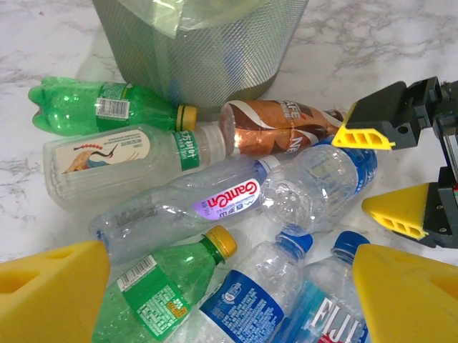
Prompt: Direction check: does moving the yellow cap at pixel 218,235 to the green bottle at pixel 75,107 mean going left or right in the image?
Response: left

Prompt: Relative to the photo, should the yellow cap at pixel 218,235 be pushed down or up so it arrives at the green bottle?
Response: up

